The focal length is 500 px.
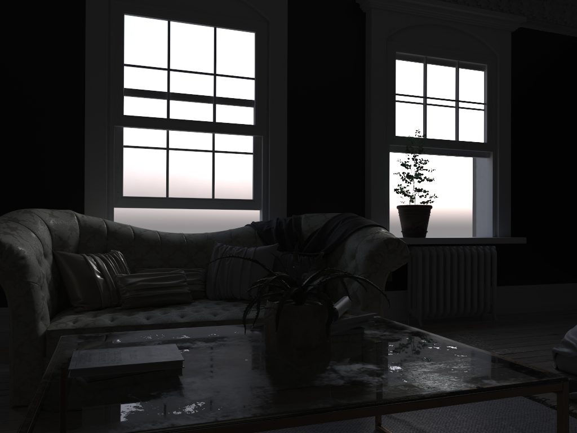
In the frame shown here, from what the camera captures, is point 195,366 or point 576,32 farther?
point 576,32

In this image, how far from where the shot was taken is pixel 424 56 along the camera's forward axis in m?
5.50

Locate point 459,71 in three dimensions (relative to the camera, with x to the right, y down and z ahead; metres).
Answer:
(1.94, -1.76, 5.66)

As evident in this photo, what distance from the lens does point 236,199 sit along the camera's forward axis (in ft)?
15.8

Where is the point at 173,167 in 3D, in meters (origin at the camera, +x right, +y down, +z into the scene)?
(-1.07, -0.55, 4.65)

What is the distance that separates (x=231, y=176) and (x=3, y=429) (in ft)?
9.58

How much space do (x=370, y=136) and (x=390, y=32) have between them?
1.14 m

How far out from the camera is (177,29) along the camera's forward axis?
461cm

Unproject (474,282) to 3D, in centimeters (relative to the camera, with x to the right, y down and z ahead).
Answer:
(200, 60, 537)

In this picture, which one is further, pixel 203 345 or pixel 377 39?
pixel 377 39

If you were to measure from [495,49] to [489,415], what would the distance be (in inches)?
179

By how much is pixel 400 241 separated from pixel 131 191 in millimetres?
2463

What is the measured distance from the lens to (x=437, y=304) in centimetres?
529

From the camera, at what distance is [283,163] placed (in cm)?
489

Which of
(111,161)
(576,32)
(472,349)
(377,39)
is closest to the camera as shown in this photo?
(472,349)

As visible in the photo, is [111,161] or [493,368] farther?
[111,161]

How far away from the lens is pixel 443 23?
5524 millimetres

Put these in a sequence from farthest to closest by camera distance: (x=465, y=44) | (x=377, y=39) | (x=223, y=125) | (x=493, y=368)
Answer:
(x=465, y=44) → (x=377, y=39) → (x=223, y=125) → (x=493, y=368)

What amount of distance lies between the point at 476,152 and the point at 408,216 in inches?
51.3

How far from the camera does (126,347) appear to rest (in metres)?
1.58

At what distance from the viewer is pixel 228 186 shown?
4821mm

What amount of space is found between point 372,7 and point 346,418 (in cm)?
493

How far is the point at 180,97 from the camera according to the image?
4.62 meters
